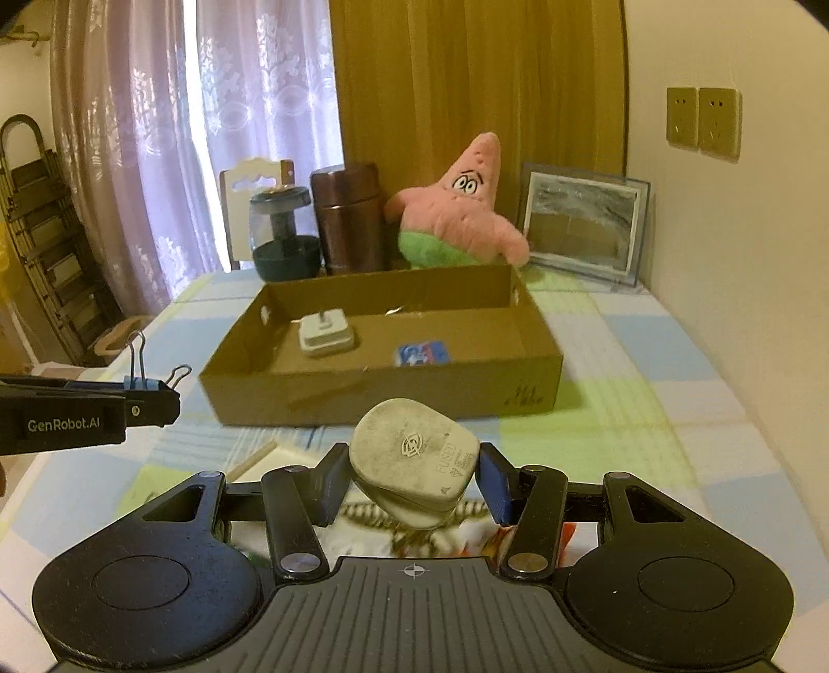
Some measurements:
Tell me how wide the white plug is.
approx. 4.3 centimeters

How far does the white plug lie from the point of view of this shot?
approx. 12.7 centimeters

